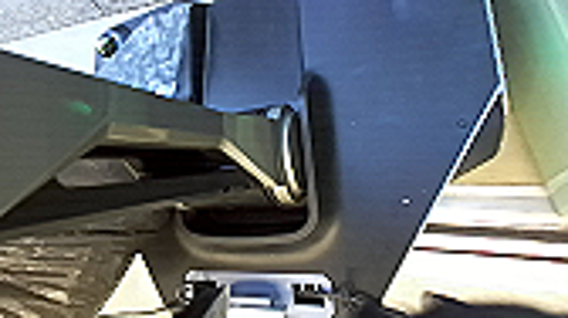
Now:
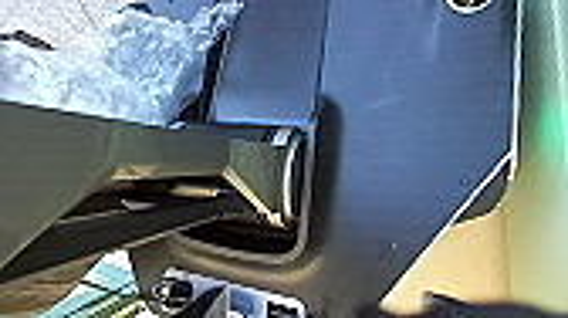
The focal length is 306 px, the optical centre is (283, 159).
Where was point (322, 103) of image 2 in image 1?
[308, 78]
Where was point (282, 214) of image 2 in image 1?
[288, 187]
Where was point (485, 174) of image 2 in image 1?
[479, 111]
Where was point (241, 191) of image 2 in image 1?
[242, 163]
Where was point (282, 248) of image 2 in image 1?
[296, 226]
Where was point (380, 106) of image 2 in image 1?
[364, 70]
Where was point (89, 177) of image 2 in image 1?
[87, 133]
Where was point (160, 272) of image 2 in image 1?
[181, 276]
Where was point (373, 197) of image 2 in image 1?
[375, 158]
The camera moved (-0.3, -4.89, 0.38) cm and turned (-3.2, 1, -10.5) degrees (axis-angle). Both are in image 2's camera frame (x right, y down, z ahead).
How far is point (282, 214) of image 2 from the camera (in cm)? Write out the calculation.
In image 1: (288, 187)
Lens distortion: small
Without the rotation = (288, 187) rotated by (3.2, -1, 10.5) degrees = (279, 170)
Parallax in y = 170 - 214 = -44 px
Pixels from centre = 170 - 159 = 11 px
Depth = (focal length · move down - pixels from centre · move ahead) / parallax = (306 · (-4.89) - 11 · 0.38) / (-44) = (-1496.34 - 4.18) / (-44) = -1500.52 / (-44) = 34.1 cm
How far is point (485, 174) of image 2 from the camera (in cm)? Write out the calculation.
In image 1: (479, 111)
Lens distortion: small
Without the rotation = (479, 111) rotated by (3.2, -1, 10.5) degrees = (480, 130)
Parallax in y = 130 - 174 = -44 px
Pixels from centre = 130 - 159 = -29 px
Depth = (focal length · move down - pixels from centre · move ahead) / parallax = (306 · (-4.89) - (-29) · 0.38) / (-44) = (-1496.34 - (-11.02)) / (-44) = -1485.32 / (-44) = 33.8 cm
